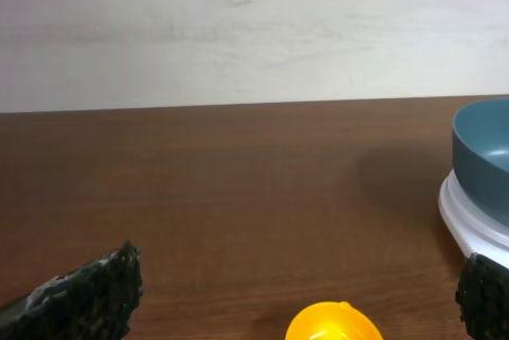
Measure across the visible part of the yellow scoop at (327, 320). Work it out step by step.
Actual size ≈ 5.1 cm
Edges: (291, 320), (370, 320)
Size in pixels = 370 - 291 = 79 px
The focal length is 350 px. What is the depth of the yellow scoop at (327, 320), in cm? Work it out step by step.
Distance from the camera = focal length × actual size / size in pixels = 350 × 5.1 / 79 = 22.6 cm
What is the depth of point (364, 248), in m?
0.33
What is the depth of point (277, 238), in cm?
33.6
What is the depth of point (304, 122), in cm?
55.3
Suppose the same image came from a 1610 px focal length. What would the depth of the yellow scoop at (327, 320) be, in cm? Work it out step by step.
Distance from the camera = focal length × actual size / size in pixels = 1610 × 5.1 / 79 = 103.9 cm
